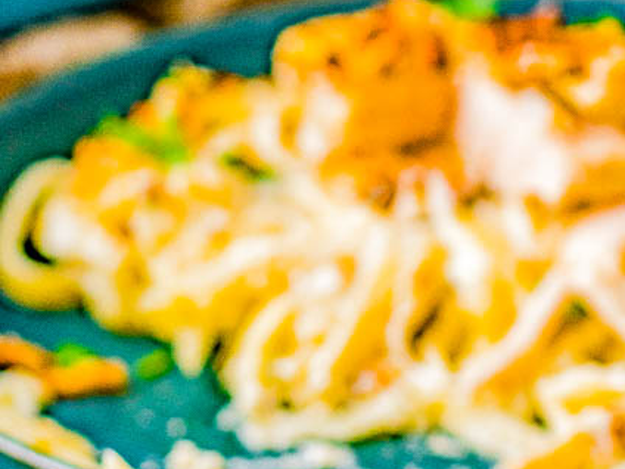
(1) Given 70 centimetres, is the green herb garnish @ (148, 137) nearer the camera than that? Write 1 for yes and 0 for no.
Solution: 1
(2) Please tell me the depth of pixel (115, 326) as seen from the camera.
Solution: 49.1 centimetres or so.
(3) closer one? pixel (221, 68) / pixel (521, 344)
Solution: pixel (521, 344)
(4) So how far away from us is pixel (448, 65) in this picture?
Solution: About 52.7 centimetres.
